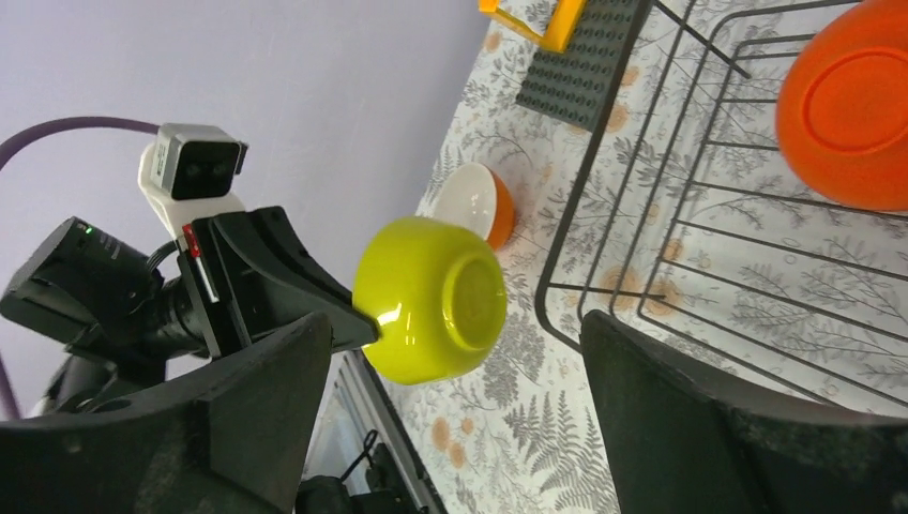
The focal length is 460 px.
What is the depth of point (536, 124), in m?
0.521
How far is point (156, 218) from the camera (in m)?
0.601
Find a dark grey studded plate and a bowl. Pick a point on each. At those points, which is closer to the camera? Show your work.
Dark grey studded plate: at (572, 80), depth ≈ 46.7 cm
Bowl: at (429, 278), depth ≈ 25.6 cm
Comparison: 25.6 < 46.7
Closer to the camera: bowl
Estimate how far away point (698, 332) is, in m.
0.339
